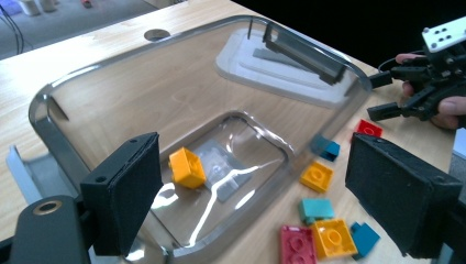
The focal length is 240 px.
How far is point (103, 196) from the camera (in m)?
0.063
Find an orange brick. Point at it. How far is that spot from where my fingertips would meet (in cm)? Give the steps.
Where the fingertips would meet: pixel (253, 147), depth ≈ 11.4 cm
Orange brick: pixel (187, 166), depth ≈ 23.6 cm
Ahead = object depth - fingertip depth = 23.6 - 11.4 = 12.2 cm
Right of the fingertips ≈ -5.5 cm
Down from the fingertips ≈ 2.7 cm
Distance = √(ahead² + right² + down²) = √(12.2² + (-5.5)² + 2.7²) = 13.7 cm
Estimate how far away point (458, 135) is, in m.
1.315
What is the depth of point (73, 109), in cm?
17.6
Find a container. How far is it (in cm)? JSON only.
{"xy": [42, 118], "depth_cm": 14.4}
